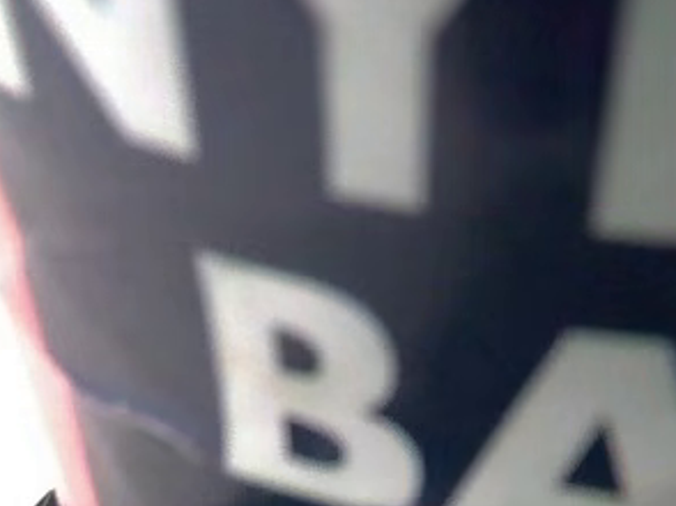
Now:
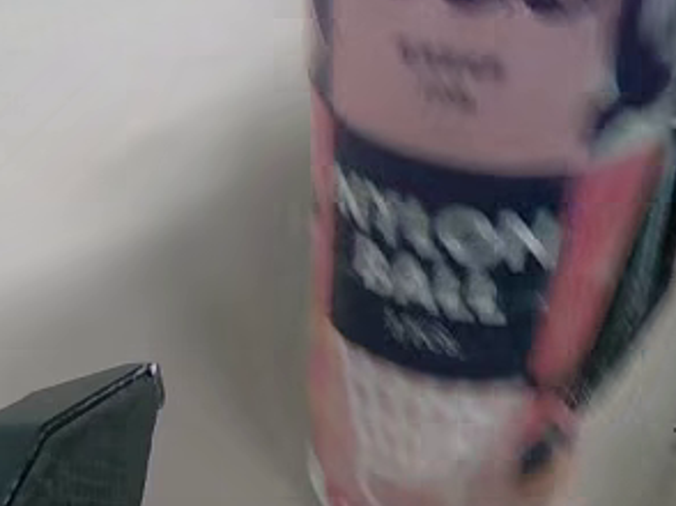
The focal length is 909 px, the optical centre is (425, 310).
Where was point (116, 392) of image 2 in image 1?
on the gripper
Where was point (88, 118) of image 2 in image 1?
out of view
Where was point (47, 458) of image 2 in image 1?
on the gripper
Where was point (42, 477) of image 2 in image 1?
on the gripper
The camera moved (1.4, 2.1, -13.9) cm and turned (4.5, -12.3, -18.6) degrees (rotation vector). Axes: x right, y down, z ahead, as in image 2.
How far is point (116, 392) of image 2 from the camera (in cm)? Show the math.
Same point in image 1: it moves with the camera, so can't triangulate
Depth ~ 9.1 cm
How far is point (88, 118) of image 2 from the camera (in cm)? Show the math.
Same point in image 1: out of view, so can't triangulate
Depth ~ 29.1 cm
